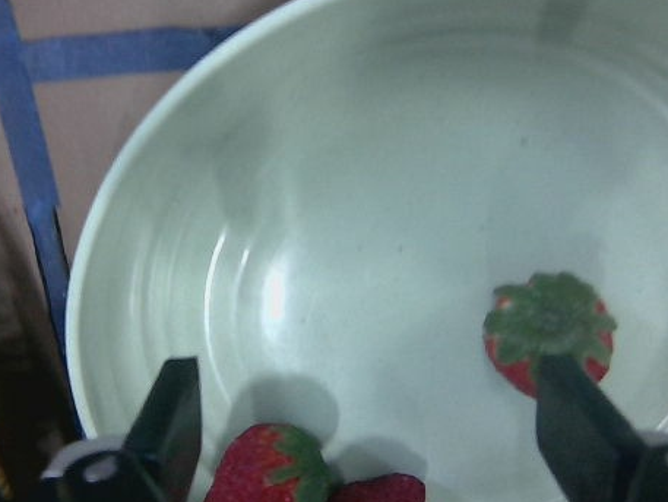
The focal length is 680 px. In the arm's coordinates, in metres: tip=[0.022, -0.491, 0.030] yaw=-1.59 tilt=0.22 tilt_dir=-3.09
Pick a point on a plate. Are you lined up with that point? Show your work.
Plate: pixel (443, 128)
Going straight down, the gripper lands at: (362, 312)
Offset right in the picture ≈ 0.019 m
Offset up in the picture ≈ 0.051 m
Picture right, in the arm's axes = (cos(yaw), sin(yaw)) = (cos(-1.59), sin(-1.59)) = (-0.019, -1.000)
Picture up, in the arm's axes = (-sin(yaw), cos(yaw)) = (1.000, -0.019)
Move = offset right * picture right + offset up * picture up = 0.019 * (-0.019, -1.000) + 0.051 * (1.000, -0.019) = (0.051, -0.020) m
New position = tip + move = (0.022, -0.491) + (0.051, -0.020) = (0.073, -0.511) m
Length of the move = sqrt(0.051^2 + (-0.020)^2) = 0.055 m
Lined up (within 0.02 m)? 0.055 >= 0.02, so no
